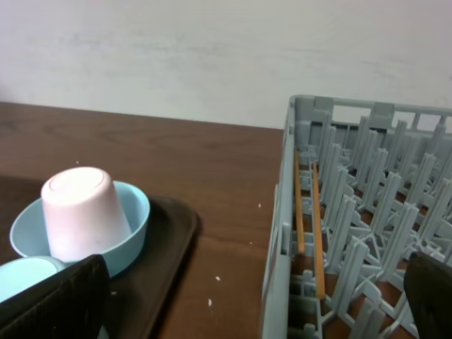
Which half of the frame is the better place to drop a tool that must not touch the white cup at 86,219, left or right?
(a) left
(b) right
b

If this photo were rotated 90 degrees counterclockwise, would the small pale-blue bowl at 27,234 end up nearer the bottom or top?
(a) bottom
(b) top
a

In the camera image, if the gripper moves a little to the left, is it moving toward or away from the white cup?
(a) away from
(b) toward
b

